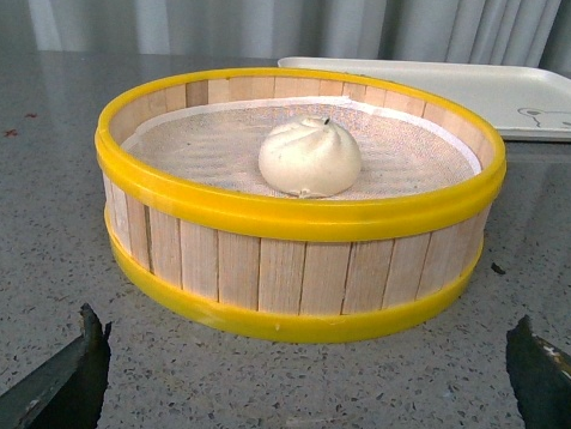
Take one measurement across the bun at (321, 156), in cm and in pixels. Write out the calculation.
Actual span ~ 5.8 cm
Edge pixels: (259, 156), (360, 156)
Span in pixels = 360 - 259 = 101 px
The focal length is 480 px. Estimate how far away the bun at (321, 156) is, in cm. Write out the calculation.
Depth = focal length * actual span / span in pixels = 480 * 5.8 / 101 = 27.6 cm
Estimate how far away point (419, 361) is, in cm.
20.2
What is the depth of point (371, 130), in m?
0.348
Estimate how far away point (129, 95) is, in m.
0.287
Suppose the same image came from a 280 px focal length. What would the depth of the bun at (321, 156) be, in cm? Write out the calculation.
Depth = focal length * actual span / span in pixels = 280 * 5.8 / 101 = 16.1 cm
